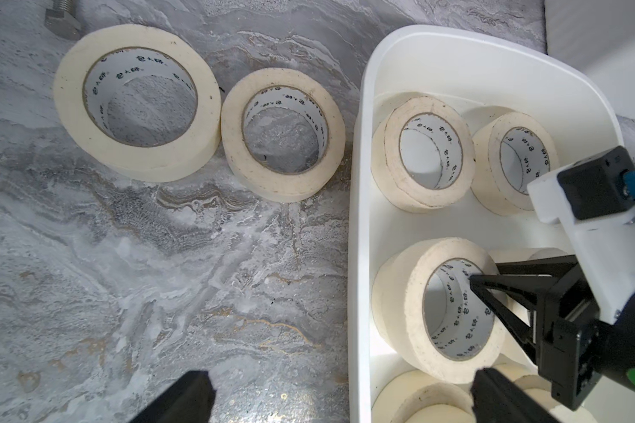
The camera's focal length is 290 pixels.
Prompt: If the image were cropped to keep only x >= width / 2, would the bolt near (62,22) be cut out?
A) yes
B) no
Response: A) yes

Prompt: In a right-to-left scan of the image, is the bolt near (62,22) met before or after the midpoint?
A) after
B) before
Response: A) after

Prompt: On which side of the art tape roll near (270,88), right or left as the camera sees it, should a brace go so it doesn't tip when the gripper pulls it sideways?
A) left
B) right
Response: B) right

